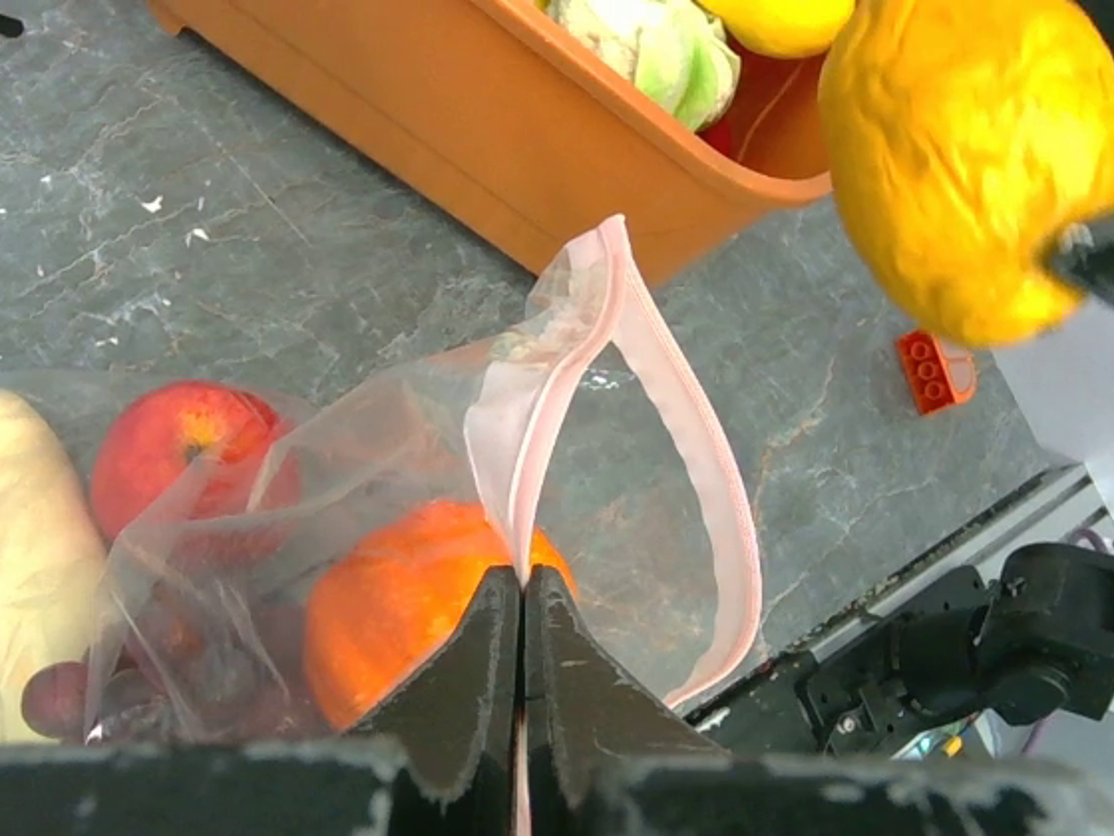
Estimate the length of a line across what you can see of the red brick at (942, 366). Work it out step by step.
Physical size: about 5.3 cm
Edges: (906, 377), (973, 357)
Apparent size = sqrt((973 - 906)^2 + (377 - 357)^2) = 70 px
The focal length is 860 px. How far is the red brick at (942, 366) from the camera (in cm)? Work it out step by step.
Distance = focal length * physical size / apparent size = 860 * 5.3 / 70 = 65.1 cm
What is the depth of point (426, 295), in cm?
47.4
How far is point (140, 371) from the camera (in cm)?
39.1
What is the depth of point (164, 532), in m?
0.31
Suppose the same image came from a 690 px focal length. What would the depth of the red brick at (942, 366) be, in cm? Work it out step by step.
Distance = focal length * physical size / apparent size = 690 * 5.3 / 70 = 52.2 cm
